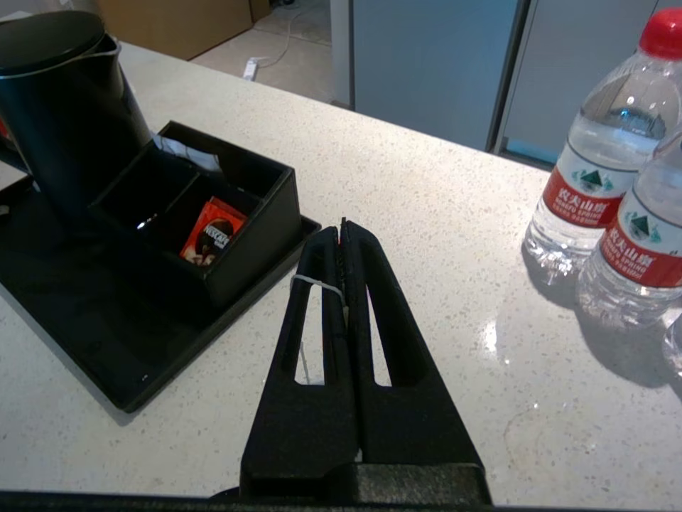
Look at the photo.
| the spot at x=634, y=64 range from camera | 31 centimeters. |
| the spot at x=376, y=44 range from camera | 159 centimeters. |
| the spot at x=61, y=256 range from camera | 46 centimeters. |
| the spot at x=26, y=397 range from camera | 35 centimeters. |
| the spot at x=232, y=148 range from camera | 41 centimeters. |
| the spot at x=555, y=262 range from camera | 41 centimeters. |
